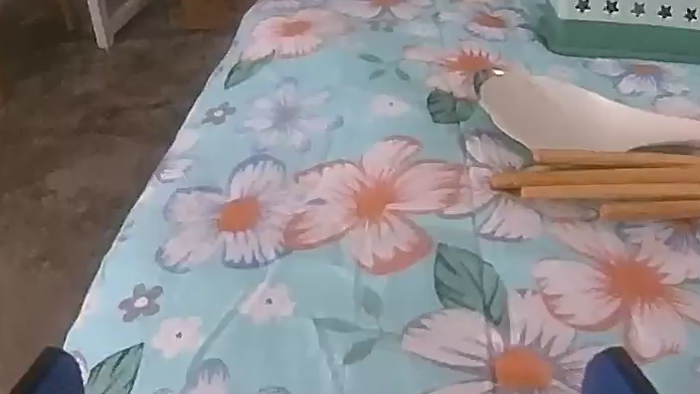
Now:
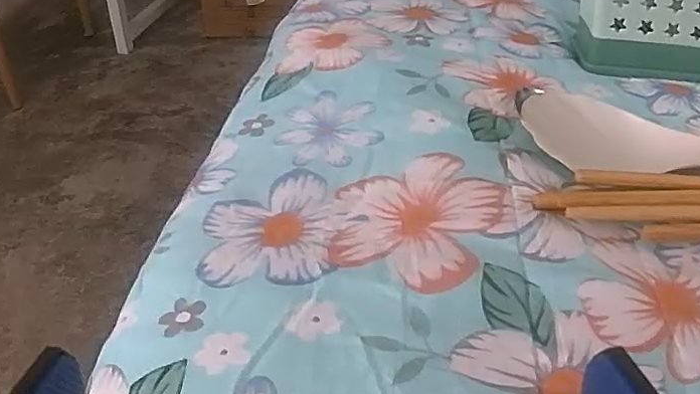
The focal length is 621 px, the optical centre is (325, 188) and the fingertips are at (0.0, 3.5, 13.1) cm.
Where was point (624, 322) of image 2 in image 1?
[580, 300]
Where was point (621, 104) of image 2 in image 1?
[586, 84]
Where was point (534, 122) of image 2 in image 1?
[493, 103]
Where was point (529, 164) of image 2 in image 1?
[489, 146]
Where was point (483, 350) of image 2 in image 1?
[435, 330]
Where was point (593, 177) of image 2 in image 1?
[553, 156]
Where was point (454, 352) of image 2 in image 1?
[405, 332]
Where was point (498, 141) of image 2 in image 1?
[458, 123]
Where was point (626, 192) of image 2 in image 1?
[586, 171]
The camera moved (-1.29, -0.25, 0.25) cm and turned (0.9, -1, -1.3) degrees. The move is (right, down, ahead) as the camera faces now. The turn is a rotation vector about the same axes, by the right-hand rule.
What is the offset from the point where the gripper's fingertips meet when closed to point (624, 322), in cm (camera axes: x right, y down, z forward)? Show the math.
Same point in image 1: (580, 300)
Lens distortion: too large to triangulate
Depth ~ 18.8 cm
Right of the camera ~ 10.0 cm
Down from the camera ~ 4.5 cm
Offset = (right, down, depth) - fingertips = (10.0, 4.5, 18.8) - (0.0, 3.5, 13.1) = (10.0, 1.0, 5.7) cm
Would the fingertips close on that exact spot? no
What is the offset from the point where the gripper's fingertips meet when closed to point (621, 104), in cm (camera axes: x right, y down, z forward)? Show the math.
Same point in image 1: (586, 84)
Lens distortion: too large to triangulate
Depth ~ 30.8 cm
Right of the camera ~ 16.1 cm
Down from the camera ~ -4.6 cm
Offset = (right, down, depth) - fingertips = (16.1, -4.6, 30.8) - (0.0, 3.5, 13.1) = (16.1, -8.1, 17.7) cm
Would the fingertips close on that exact spot? no
